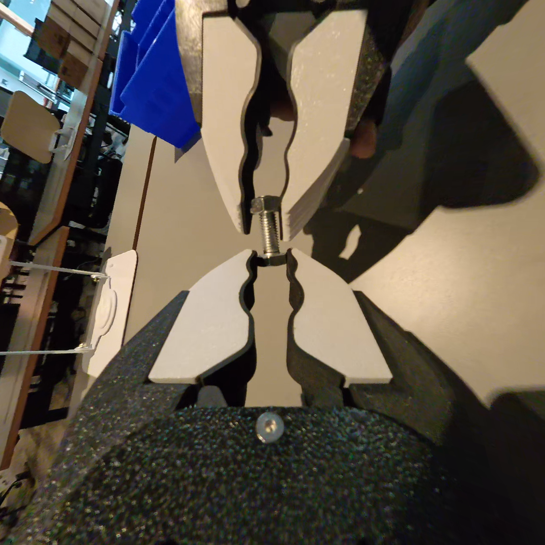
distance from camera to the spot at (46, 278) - 1.315m
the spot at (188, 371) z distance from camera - 0.065m
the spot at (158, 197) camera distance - 0.414m
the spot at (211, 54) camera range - 0.100m
